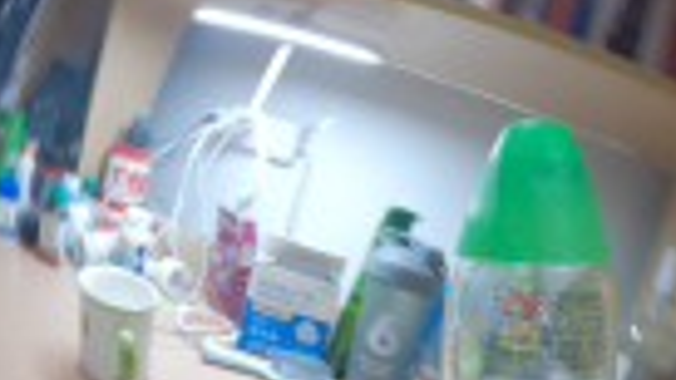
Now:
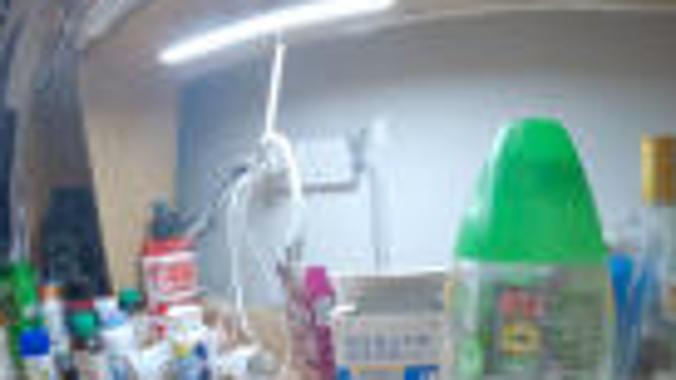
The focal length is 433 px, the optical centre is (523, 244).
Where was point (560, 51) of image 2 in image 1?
[480, 122]
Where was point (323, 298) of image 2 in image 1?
[248, 244]
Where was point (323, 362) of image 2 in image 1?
[231, 291]
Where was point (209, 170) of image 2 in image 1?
[183, 105]
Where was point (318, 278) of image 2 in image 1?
[249, 228]
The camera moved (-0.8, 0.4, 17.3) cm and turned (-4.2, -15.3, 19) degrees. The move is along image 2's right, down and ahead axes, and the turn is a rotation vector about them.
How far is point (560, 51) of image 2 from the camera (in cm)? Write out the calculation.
In image 1: (480, 122)
Lens distortion: too large to triangulate
Depth by eye ≈ 57.1 cm
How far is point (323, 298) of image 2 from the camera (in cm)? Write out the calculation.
In image 1: (248, 244)
Lens distortion: too large to triangulate
Depth by eye ≈ 42.2 cm
